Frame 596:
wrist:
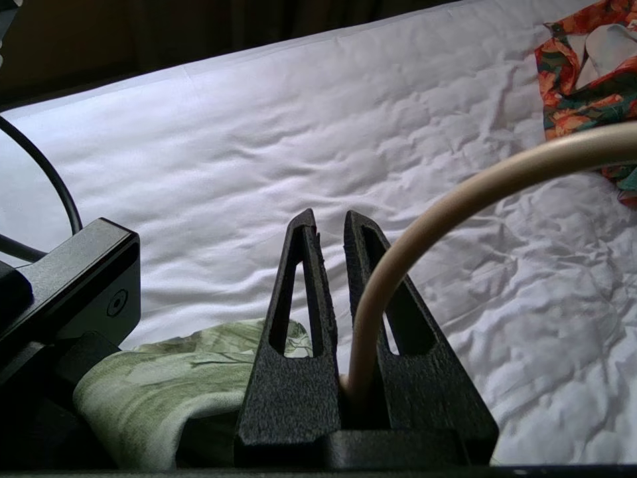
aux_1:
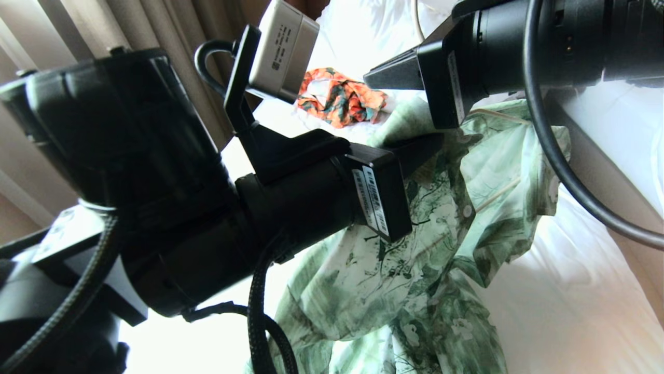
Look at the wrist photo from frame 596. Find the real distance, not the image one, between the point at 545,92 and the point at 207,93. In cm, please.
61.0

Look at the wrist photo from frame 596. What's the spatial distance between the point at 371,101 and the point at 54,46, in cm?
118.9

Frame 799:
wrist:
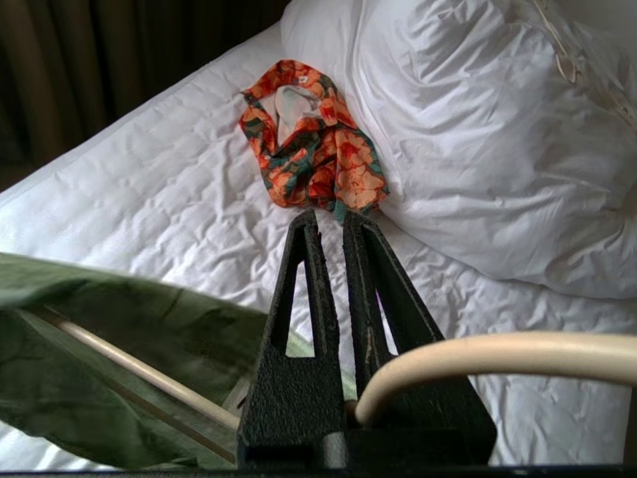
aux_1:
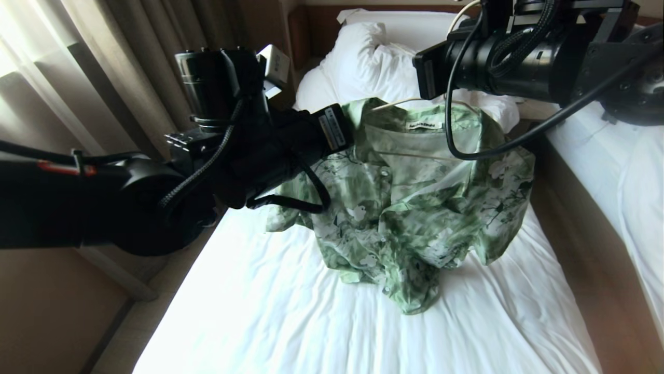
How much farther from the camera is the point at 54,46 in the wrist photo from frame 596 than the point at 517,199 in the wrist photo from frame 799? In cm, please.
53.5

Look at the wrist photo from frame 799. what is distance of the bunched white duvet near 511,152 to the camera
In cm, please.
77.8

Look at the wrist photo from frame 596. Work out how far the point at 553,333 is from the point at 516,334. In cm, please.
5.3

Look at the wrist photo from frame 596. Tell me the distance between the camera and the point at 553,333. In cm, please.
58.7

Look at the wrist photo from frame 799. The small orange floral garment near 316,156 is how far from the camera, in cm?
83.9

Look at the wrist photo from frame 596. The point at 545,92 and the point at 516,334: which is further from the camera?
point at 545,92

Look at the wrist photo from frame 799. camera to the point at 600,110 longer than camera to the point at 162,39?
no

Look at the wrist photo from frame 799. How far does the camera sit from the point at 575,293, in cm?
89.3

